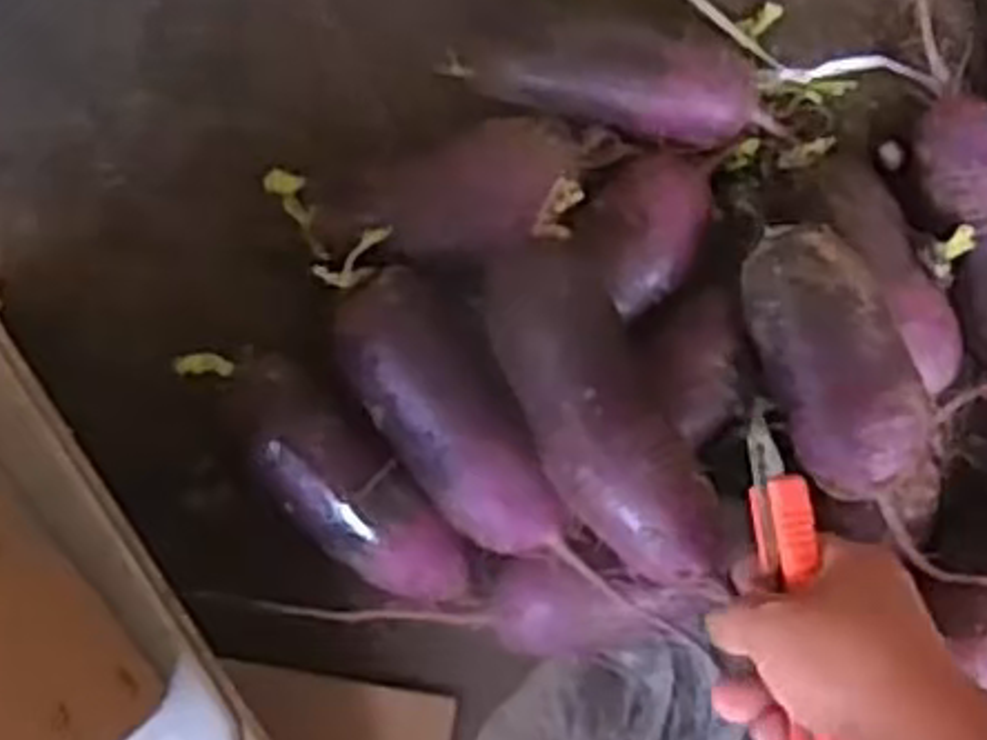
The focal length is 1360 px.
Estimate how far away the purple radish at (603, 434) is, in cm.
61.2
